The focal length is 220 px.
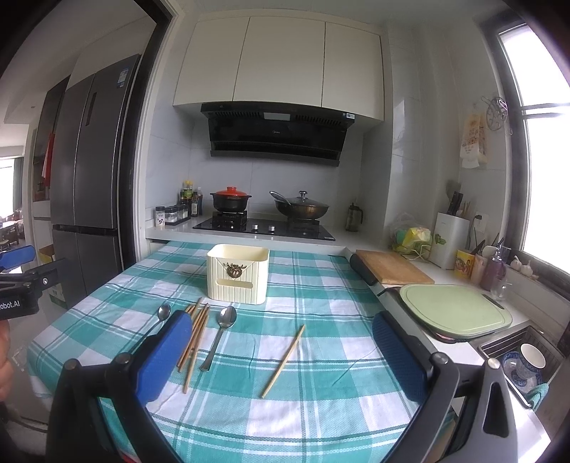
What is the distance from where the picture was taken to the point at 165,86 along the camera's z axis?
0.843 m

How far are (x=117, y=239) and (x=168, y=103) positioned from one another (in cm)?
82.6

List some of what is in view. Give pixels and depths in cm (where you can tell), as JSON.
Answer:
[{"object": "green cutting board", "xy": [454, 309], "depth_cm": 43.4}, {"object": "wooden board", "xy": [392, 271], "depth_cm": 67.3}, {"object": "sink", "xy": [554, 355]}]

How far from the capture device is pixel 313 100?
1009 millimetres

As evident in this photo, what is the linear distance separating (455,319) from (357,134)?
1436mm

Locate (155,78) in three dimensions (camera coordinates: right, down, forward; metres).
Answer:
(-0.639, -0.853, 0.718)

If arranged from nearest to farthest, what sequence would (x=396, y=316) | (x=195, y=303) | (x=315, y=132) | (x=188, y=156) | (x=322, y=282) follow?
(x=396, y=316)
(x=195, y=303)
(x=322, y=282)
(x=315, y=132)
(x=188, y=156)

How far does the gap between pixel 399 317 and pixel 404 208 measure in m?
0.789

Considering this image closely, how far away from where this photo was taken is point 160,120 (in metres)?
0.920

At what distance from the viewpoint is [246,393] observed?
0.291 m

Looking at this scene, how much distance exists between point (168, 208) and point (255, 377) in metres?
1.057

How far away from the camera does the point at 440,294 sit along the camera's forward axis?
517 millimetres

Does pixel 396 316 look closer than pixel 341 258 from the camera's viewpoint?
Yes

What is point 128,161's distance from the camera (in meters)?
0.832

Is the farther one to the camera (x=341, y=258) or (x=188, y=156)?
(x=188, y=156)

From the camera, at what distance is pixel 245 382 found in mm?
315

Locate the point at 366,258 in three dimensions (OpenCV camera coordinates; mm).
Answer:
(326, 45, 791)

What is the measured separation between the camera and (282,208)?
121.3cm
